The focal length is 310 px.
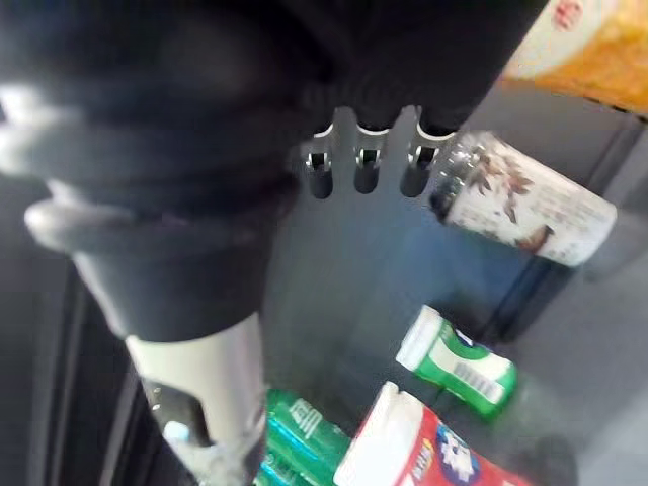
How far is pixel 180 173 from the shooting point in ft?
0.162

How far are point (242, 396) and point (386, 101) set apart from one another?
0.082 m

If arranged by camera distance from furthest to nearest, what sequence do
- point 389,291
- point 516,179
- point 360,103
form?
1. point 389,291
2. point 516,179
3. point 360,103

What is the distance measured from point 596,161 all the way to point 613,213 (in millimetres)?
80

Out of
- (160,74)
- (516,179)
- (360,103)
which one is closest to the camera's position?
(160,74)

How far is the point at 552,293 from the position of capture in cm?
28.4

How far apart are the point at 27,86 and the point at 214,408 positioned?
0.239 ft

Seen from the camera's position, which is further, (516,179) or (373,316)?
(373,316)

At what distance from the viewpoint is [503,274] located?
12.88 inches

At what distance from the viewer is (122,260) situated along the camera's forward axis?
0.055 meters

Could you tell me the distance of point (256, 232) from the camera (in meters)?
0.062

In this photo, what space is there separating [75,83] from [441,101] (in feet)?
0.246

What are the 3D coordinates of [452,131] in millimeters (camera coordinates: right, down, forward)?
(55, -50, 123)

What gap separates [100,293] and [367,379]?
1.191ft

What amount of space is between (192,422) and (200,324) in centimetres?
3.0

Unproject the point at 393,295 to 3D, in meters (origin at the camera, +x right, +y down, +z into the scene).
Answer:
(0.093, 0.049, 0.367)

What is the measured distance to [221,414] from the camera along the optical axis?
7.9cm

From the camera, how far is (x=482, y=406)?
10.96 inches

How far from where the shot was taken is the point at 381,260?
0.370m

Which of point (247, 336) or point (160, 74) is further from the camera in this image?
point (247, 336)

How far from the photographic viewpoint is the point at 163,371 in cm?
7.1

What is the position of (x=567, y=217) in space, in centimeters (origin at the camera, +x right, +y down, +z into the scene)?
(20.3, -3.0, 24.6)

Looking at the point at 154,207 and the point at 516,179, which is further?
the point at 516,179
